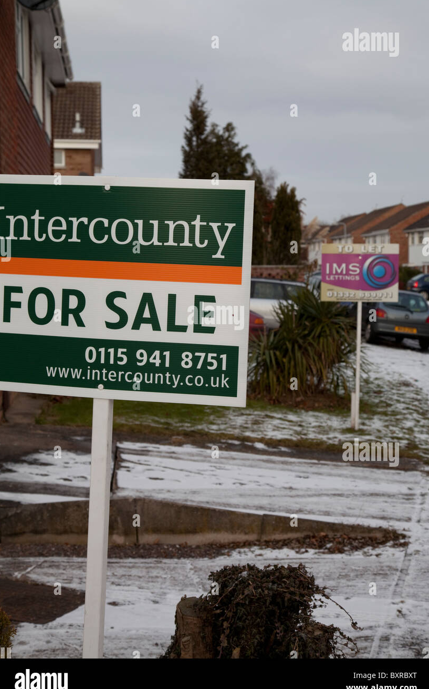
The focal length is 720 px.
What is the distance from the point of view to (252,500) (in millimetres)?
6523

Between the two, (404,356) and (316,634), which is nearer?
(316,634)

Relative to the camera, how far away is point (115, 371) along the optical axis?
2.49m

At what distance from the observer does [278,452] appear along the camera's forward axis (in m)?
8.81

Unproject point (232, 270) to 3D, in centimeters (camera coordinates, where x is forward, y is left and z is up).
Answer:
(244, -6, 25)

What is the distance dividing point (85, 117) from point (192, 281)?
37168mm

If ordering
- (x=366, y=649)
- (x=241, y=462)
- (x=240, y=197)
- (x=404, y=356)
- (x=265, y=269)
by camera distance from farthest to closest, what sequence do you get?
(x=265, y=269) → (x=404, y=356) → (x=241, y=462) → (x=366, y=649) → (x=240, y=197)

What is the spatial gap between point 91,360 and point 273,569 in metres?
1.29

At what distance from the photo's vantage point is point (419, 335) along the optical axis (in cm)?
1947

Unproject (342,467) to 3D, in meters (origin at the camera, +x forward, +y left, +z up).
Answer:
(8.20, -1.46, -1.40)

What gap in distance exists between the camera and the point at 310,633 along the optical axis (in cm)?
282

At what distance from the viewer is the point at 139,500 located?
594 centimetres

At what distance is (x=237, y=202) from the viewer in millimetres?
2415

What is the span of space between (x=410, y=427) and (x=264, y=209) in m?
42.1

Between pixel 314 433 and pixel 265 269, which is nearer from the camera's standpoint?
pixel 314 433

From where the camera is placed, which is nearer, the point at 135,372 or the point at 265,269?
the point at 135,372

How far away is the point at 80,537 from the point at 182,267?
3794 mm

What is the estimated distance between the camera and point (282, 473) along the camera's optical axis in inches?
305

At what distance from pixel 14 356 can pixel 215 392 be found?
0.74 meters

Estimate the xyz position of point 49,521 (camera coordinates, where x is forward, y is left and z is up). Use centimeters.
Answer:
(568, 130, -139)

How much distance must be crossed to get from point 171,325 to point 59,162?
120ft

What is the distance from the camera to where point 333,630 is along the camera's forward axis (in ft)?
9.41

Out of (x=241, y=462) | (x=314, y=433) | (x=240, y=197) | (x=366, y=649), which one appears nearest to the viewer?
(x=240, y=197)
